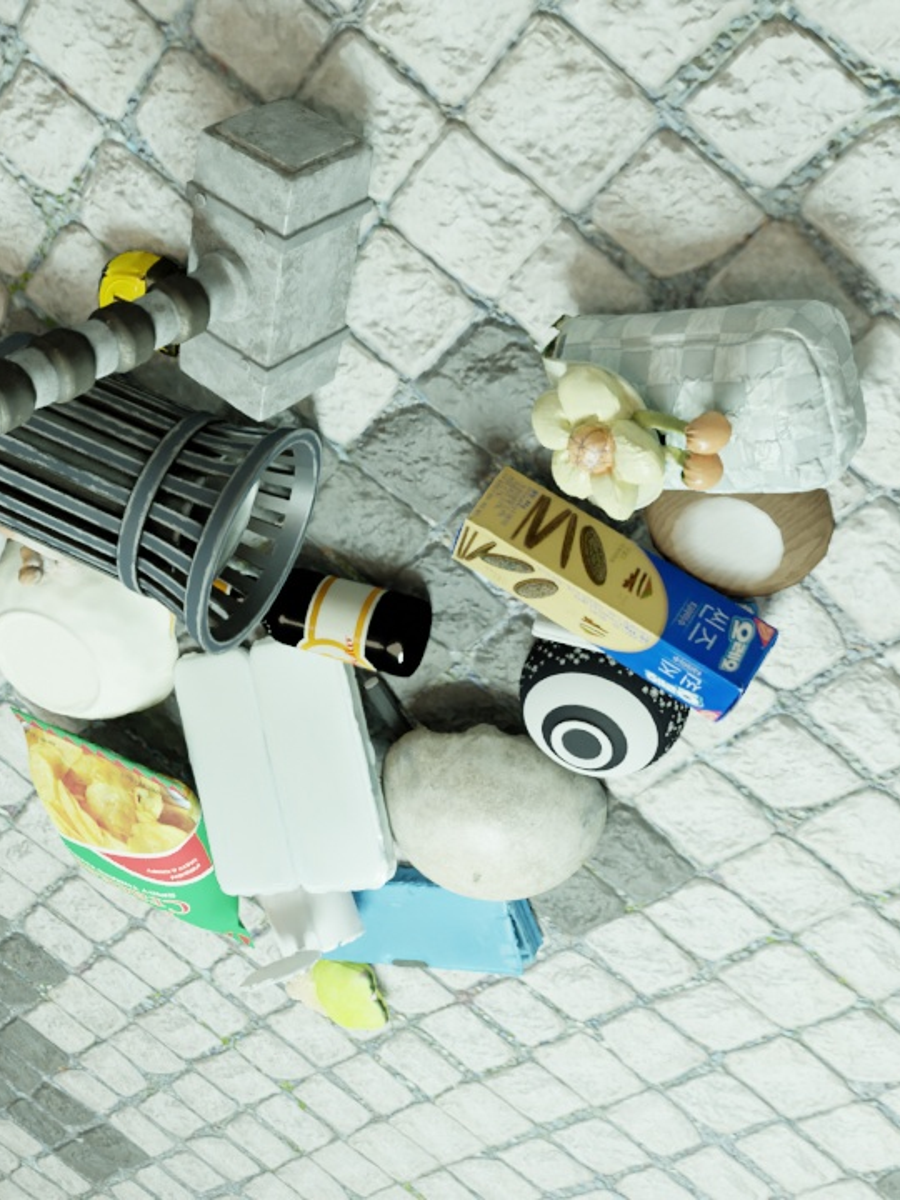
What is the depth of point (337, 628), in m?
1.103
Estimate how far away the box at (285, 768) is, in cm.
121.5
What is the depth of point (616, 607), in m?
0.954
